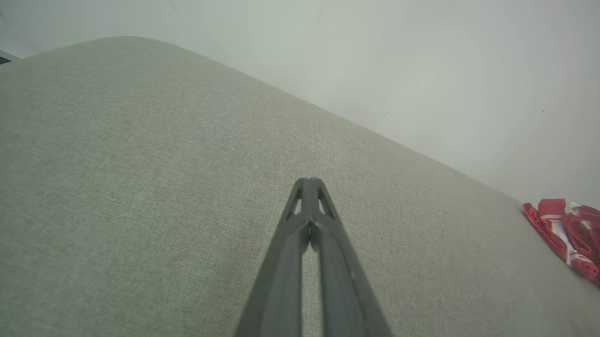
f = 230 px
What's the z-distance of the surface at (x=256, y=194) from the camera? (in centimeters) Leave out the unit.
21.1
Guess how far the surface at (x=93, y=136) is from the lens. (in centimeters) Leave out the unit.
19.1
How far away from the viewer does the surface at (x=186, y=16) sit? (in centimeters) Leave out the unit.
52.2
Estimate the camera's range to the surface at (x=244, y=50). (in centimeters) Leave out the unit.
56.0
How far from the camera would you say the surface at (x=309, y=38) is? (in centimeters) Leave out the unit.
53.7
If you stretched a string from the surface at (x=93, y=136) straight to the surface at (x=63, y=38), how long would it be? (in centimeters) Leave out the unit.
66.8
